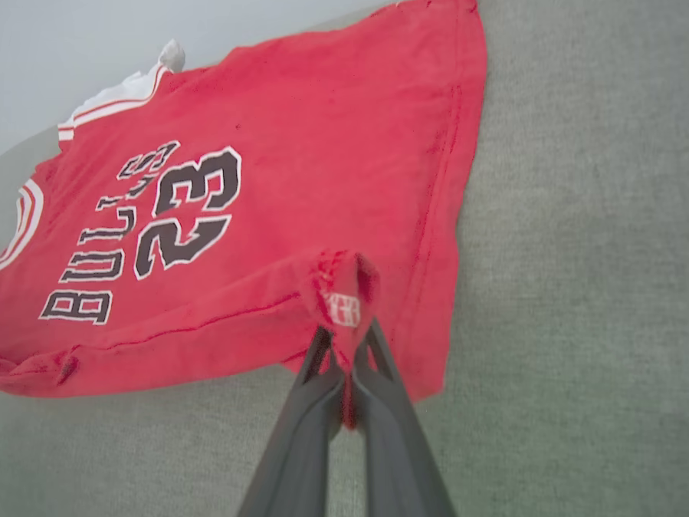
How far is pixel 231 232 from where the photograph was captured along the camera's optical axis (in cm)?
21.9

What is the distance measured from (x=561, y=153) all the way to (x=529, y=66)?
2.63 inches

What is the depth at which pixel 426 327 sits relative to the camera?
6.42 inches

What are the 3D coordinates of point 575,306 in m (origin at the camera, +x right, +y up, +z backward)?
(0.092, -0.019, -0.152)

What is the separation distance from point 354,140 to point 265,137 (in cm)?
6.4

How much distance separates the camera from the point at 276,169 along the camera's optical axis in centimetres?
22.9

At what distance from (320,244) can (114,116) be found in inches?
12.17

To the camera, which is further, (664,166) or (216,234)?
(216,234)

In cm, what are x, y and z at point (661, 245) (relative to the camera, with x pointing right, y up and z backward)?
(12.5, 0.5, -14.9)

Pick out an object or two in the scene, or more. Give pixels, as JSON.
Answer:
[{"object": "little white label", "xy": [345, 310]}]

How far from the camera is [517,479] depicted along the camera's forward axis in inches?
5.45

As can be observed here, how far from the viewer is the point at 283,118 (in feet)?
0.831

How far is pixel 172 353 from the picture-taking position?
191 millimetres

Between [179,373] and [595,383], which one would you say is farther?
[179,373]

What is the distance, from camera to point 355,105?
237 millimetres

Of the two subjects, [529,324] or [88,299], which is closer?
[529,324]

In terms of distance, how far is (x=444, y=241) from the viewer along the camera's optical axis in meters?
0.177

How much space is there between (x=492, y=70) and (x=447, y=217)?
106 mm
